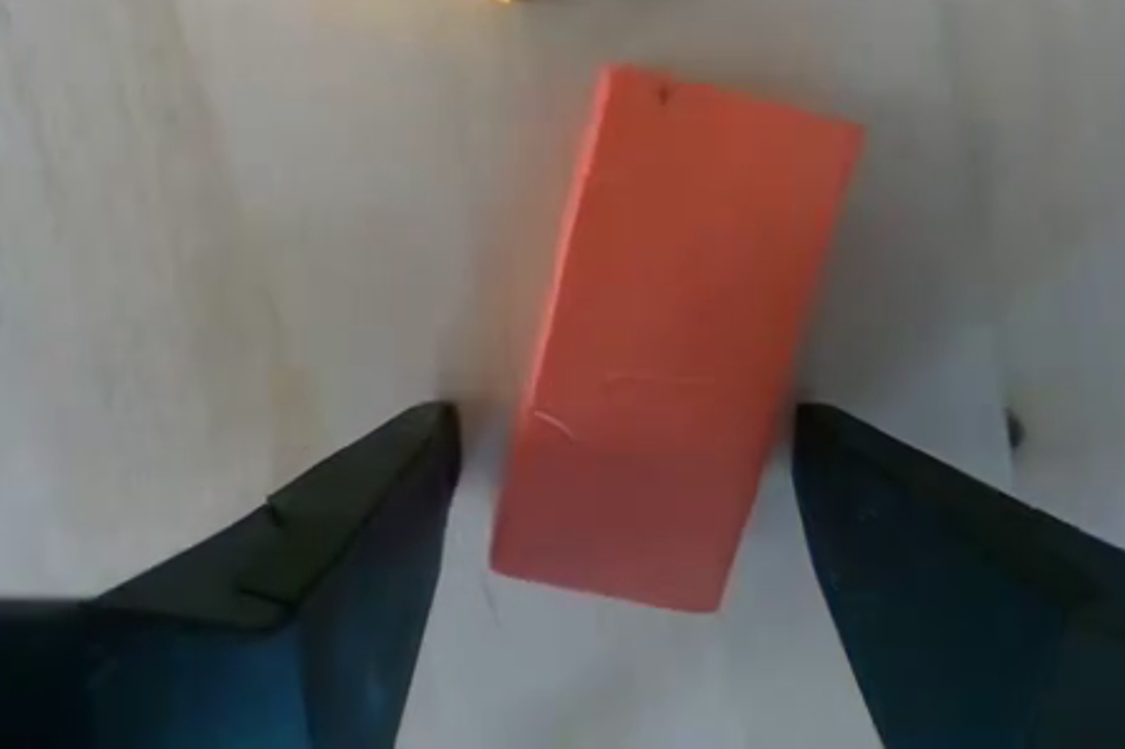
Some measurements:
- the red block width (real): 28 mm
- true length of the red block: 59 mm
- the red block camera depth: 90 mm
